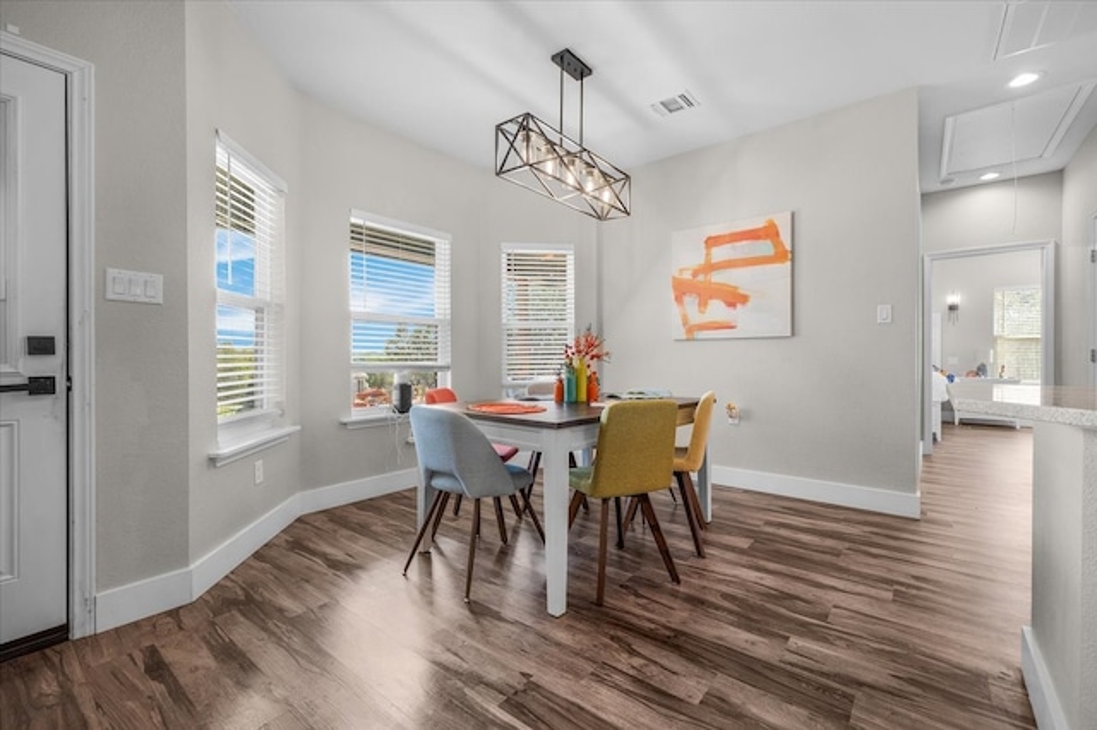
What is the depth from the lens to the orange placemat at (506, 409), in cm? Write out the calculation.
Edges: (467, 408), (545, 408)
Actual size across the view ≈ 39.8 cm
Apparent size = 545 − 467 = 78 px
Focal length ≈ 490 px
Distance from the camera = focal length × actual size / apparent size = 490 × 39.8 / 78 = 250.0 cm
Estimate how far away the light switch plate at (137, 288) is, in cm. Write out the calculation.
Edges: (105, 284), (163, 289)
Actual size across the view ≈ 24.1 cm
Apparent size = √((163 − 105)² + (289 − 284)²) = 58 px
Distance from the camera = focal length × actual size / apparent size = 490 × 24.1 / 58 = 203.6 cm
